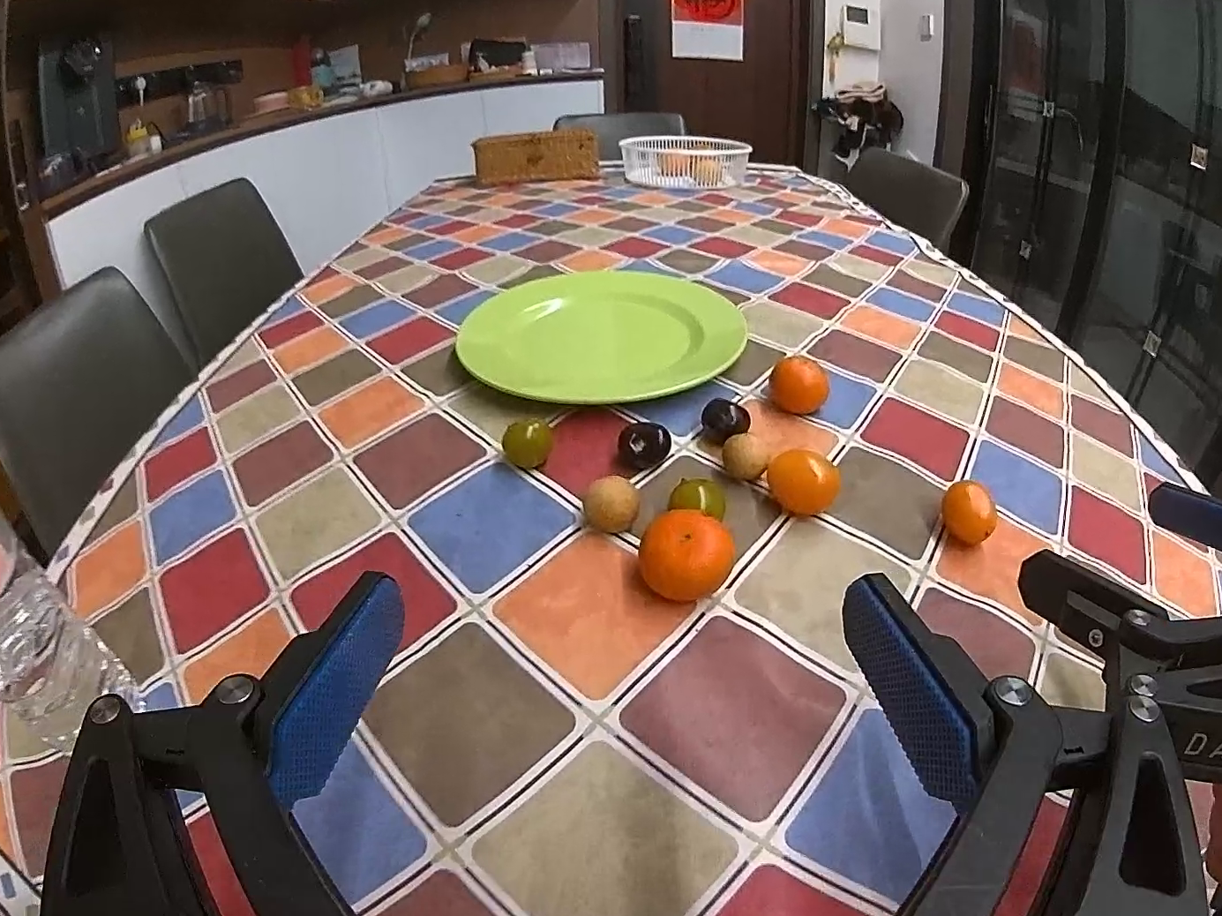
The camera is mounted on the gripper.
Real-world size, the larger orange located at (685, 550) vs the yellowish fruit located at (611, 502): the larger one is the larger orange.
Along the image's vertical axis, the brown woven box located at (543, 155) is displaced from the larger orange located at (685, 550) in this direction: up.
versus the white basket located at (655, 160), the larger orange located at (685, 550) in camera depth: closer
